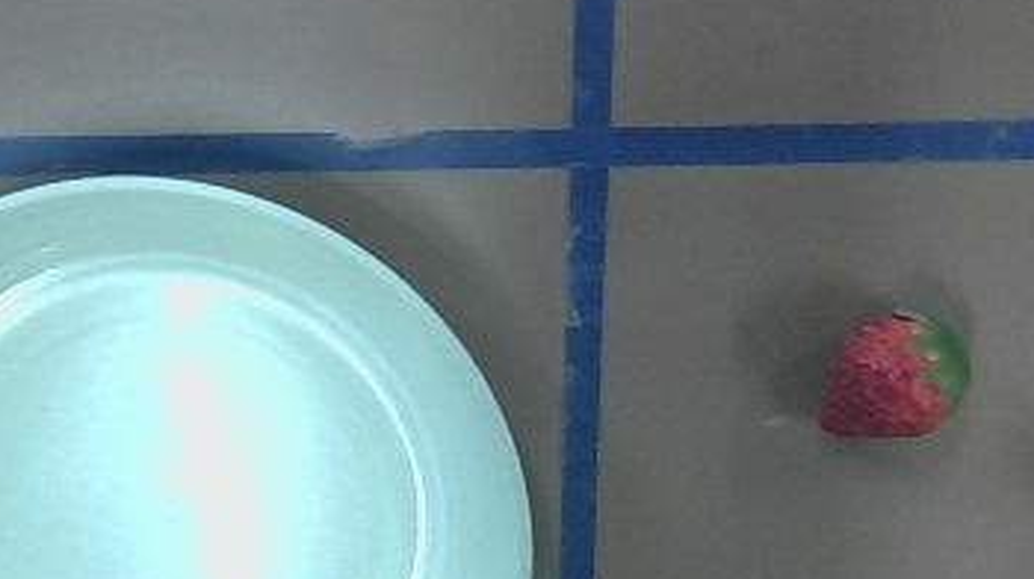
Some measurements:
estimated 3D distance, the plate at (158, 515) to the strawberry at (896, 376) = 19.4 cm.
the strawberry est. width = 2.9 cm.
